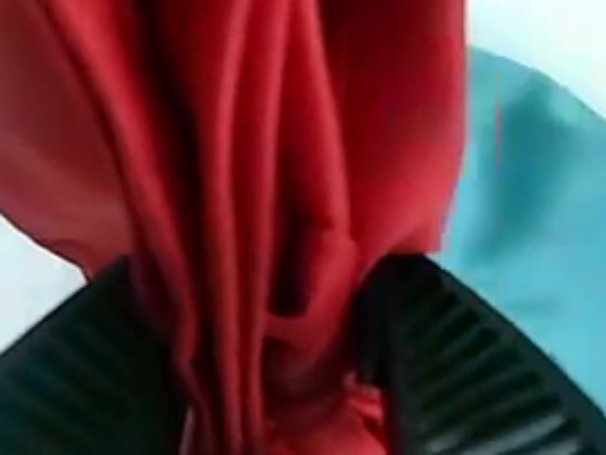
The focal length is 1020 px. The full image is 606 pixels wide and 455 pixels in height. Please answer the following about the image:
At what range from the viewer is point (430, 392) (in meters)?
0.103

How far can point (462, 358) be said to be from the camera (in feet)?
0.355

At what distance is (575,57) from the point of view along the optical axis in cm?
35.9

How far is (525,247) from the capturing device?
11.75 inches

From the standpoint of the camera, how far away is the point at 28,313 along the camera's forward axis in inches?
12.12

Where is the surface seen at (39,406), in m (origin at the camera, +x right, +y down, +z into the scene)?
(-0.025, 0.017, 0.100)

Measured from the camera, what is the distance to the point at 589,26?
0.361 metres

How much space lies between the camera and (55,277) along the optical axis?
310mm

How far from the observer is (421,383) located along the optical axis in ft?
0.342

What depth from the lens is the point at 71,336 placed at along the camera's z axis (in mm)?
110
